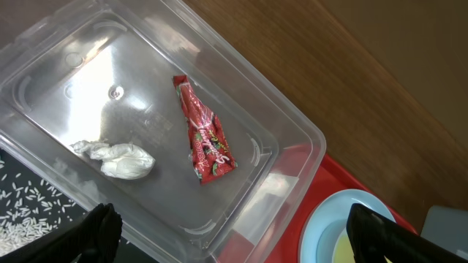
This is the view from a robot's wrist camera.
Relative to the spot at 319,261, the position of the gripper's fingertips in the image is higher.
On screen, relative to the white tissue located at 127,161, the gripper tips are lower.
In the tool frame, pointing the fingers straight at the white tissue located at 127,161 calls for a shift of 11.1 cm to the left and 6.4 cm down.
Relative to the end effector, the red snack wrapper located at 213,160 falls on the left.
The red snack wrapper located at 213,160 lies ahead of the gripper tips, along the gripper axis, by 18.0 cm.
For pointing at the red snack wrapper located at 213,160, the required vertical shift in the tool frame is down.
